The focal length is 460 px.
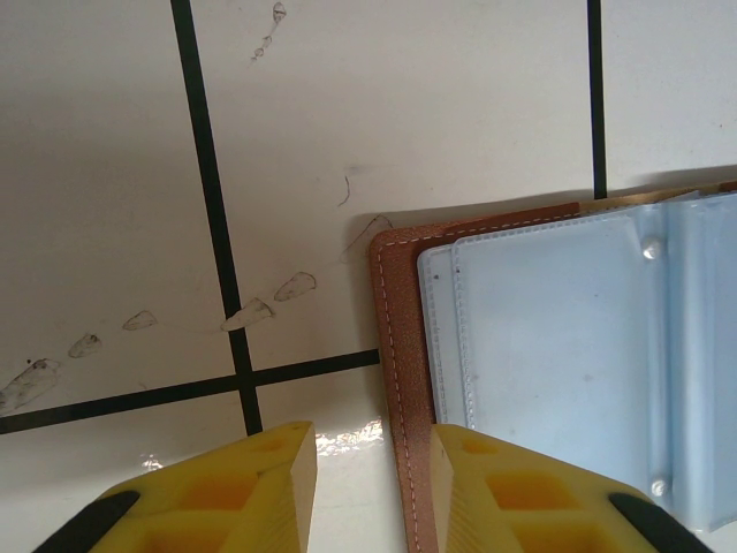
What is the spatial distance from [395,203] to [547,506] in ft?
0.233

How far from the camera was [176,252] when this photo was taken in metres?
0.103

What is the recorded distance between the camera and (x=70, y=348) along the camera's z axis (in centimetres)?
10.1

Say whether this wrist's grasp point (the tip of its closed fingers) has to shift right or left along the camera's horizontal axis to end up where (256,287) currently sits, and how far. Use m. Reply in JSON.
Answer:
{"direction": "left", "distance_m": 0.027}

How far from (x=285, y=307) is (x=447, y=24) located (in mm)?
78

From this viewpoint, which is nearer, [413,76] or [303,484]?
[303,484]

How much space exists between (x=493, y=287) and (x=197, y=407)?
3.04 inches

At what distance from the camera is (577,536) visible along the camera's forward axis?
0.057 meters

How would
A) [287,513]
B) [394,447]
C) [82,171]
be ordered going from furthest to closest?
1. [394,447]
2. [82,171]
3. [287,513]

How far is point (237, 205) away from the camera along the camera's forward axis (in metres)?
0.104

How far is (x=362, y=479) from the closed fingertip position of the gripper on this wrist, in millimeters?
33

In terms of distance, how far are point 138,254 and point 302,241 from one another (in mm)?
37

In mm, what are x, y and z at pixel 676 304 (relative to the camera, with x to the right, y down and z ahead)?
(85, 7, 123)

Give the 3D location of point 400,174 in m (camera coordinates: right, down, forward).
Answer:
(0.008, -0.025, 0.111)

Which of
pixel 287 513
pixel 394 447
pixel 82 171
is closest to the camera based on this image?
pixel 287 513

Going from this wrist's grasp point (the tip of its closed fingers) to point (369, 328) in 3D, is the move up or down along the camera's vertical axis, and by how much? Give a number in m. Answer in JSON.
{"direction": "up", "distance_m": 0.022}

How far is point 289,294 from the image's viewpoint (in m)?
0.110

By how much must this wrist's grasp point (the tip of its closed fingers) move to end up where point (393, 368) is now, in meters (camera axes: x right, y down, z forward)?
(0.005, -0.012, 0.021)

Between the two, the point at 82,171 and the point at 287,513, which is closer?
the point at 287,513

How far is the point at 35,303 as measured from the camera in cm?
9.8

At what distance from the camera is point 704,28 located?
12.2 centimetres

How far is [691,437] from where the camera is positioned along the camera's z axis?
0.131 meters

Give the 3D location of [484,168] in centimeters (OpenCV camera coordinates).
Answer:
(3.0, -2.8, 11.5)

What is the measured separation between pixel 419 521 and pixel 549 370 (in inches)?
2.13

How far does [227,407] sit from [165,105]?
71mm

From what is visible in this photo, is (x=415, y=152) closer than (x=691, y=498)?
Yes

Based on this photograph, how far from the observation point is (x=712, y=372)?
128mm
